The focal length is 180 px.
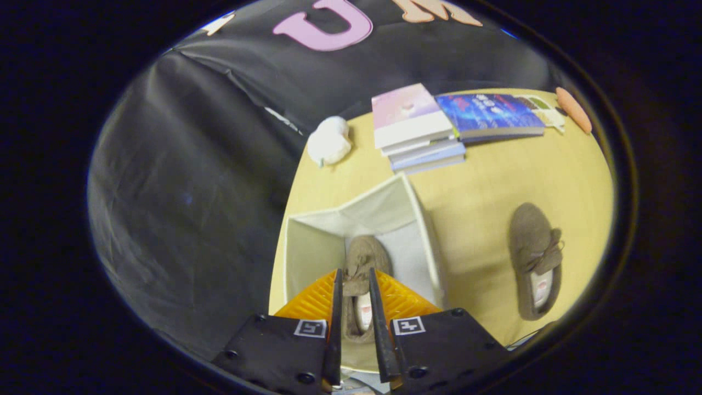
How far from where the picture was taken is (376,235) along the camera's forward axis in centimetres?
33.5

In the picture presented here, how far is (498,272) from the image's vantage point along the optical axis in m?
0.212

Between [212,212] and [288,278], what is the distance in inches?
18.78

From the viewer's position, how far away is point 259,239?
614mm

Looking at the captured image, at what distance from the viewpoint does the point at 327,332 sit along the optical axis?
0.060 meters

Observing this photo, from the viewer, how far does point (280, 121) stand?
0.724 m

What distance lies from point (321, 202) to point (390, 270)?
12.44 inches

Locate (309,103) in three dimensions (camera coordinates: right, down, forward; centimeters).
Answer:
(-20.4, -51.5, 65.9)

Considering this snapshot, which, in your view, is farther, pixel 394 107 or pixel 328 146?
pixel 328 146

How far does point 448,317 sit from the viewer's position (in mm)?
61

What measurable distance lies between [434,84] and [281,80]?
0.629 metres

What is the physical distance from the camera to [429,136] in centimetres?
30.1

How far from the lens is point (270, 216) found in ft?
2.208

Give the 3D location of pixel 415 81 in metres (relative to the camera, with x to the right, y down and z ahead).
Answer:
(0.236, -0.555, 0.515)

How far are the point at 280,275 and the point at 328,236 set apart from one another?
1.166ft

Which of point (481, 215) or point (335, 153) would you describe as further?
point (335, 153)

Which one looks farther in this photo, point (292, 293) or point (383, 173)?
point (383, 173)
